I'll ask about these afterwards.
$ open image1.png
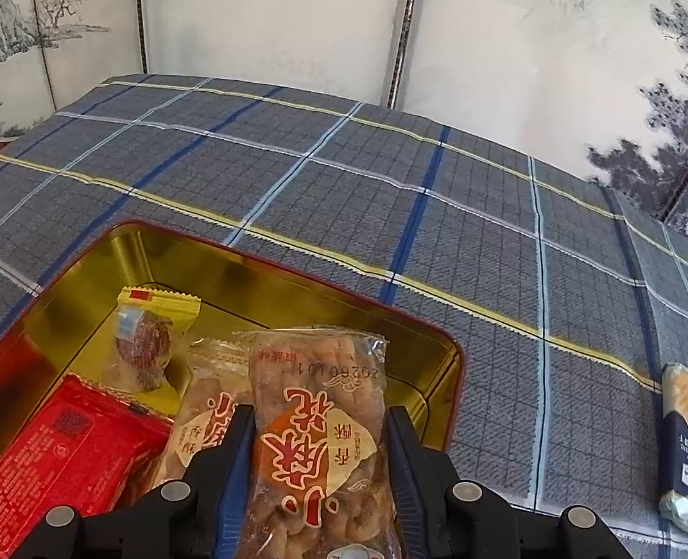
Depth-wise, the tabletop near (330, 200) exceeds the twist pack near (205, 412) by 14.5 cm.
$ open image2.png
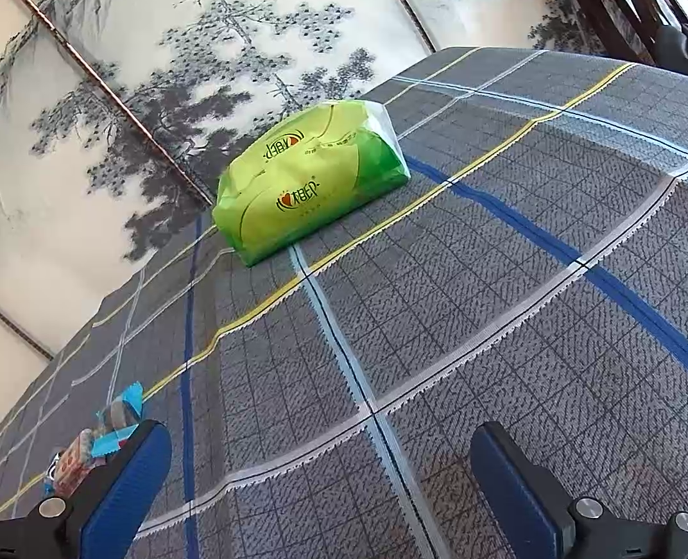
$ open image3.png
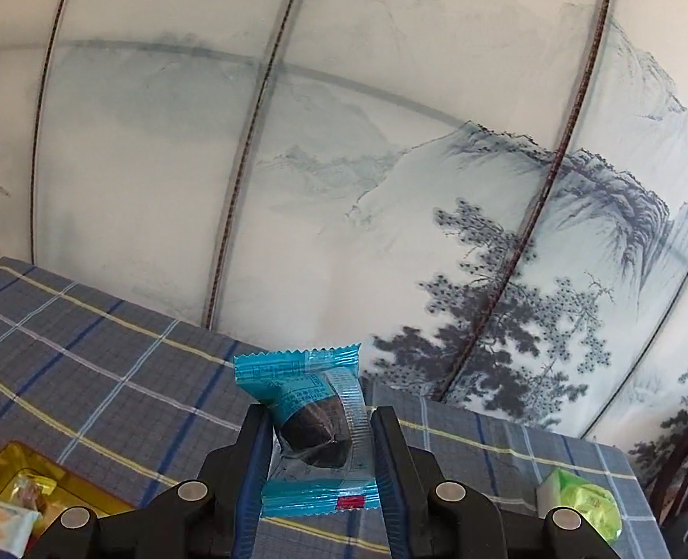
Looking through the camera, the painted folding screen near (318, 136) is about 61.7 cm away.
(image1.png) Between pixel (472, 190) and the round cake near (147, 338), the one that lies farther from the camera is pixel (472, 190).
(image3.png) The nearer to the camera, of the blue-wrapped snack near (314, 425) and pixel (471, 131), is the blue-wrapped snack near (314, 425).
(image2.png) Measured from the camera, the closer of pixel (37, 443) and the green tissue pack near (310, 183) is the green tissue pack near (310, 183).
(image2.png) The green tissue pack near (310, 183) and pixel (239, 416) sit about 15.0 cm from each other.
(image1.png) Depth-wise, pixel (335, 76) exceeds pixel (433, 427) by 43.7 cm.
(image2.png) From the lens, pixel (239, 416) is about 18.3 cm away.
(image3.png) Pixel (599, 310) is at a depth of 70.8 cm.
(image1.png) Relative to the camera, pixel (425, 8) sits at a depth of 46.3 cm.
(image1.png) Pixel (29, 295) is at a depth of 19.5 cm.
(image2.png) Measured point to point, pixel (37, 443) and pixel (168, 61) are 56.5 cm apart.
